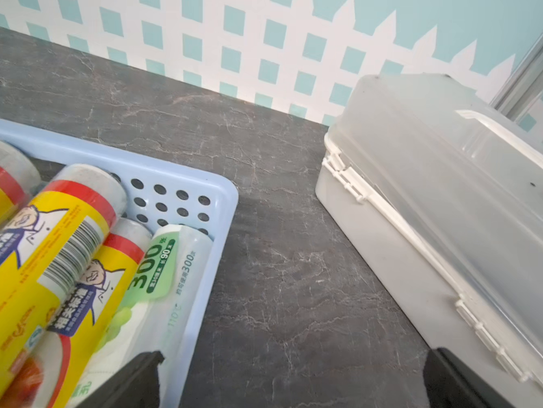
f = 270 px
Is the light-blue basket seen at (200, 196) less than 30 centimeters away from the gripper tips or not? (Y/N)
Y
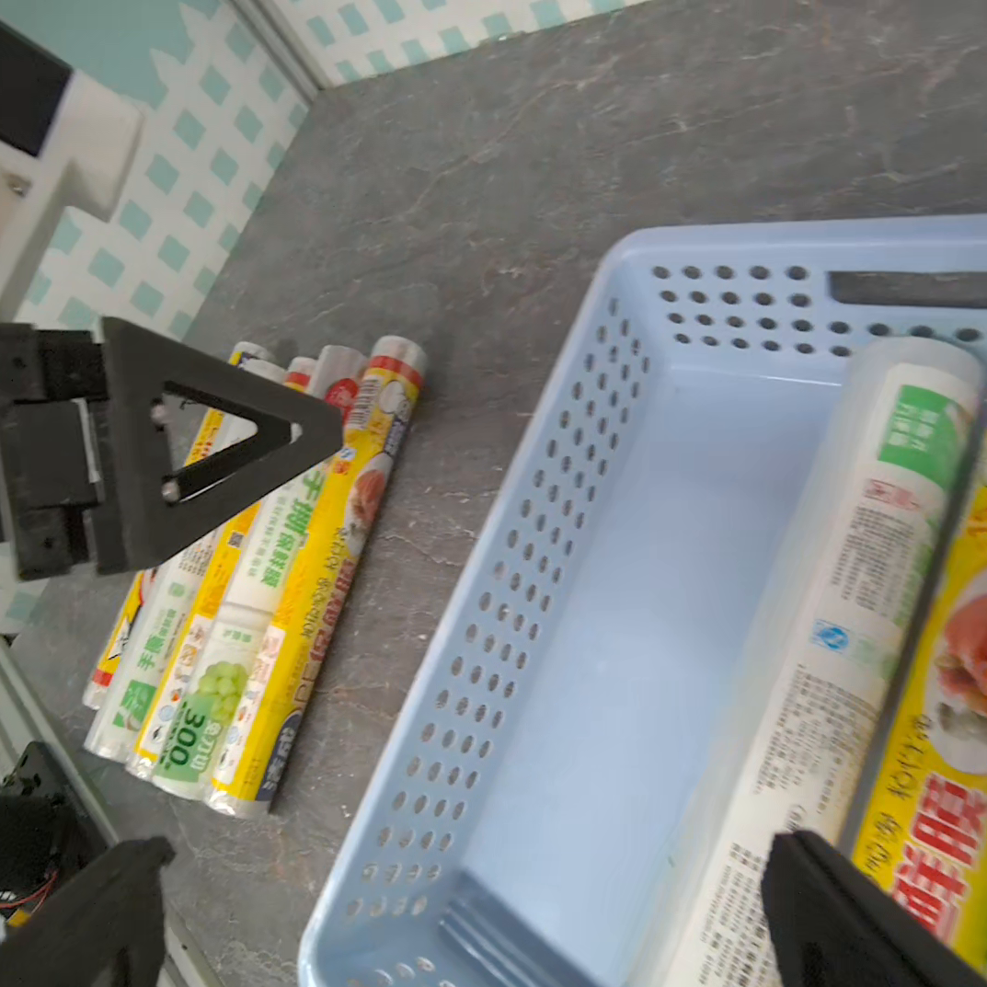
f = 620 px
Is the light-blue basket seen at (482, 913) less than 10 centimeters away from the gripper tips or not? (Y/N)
N
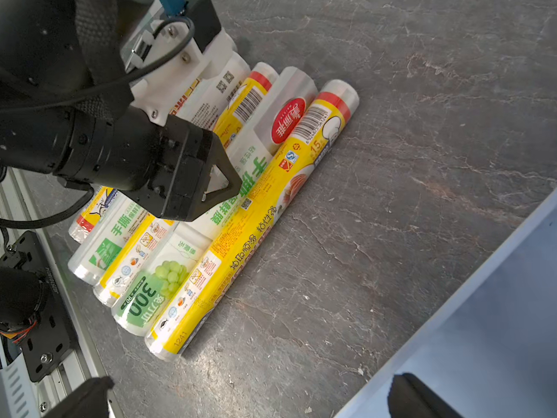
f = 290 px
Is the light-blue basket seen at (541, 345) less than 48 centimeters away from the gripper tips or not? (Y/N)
Y
